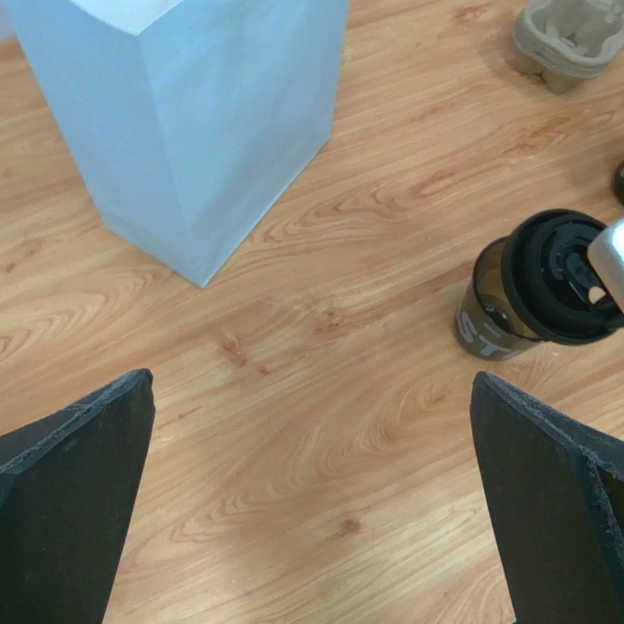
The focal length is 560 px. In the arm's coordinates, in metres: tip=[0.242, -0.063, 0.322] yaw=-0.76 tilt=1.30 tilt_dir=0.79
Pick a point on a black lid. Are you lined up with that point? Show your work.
Black lid: pixel (551, 278)
Spot straight below the gripper: (290, 508)
Error right in the image ~ 0.150 m
Error up in the image ~ 0.116 m
Image right, in the arm's axes = (cos(yaw), sin(yaw)) = (cos(-0.76), sin(-0.76)) = (0.725, -0.689)
Image up, in the arm's axes = (-sin(yaw), cos(yaw)) = (0.689, 0.725)
Move = error right * image right + error up * image up = 0.150 * (0.725, -0.689) + 0.116 * (0.689, 0.725) = (0.189, -0.019) m
Goal = tip + move = (0.242, -0.063) + (0.189, -0.019) = (0.431, -0.082) m
Length of the move = sqrt(0.189**2 + (-0.019)**2) = 0.190 m
Lined up (within 0.02 m)? 0.190 >= 0.02, so no
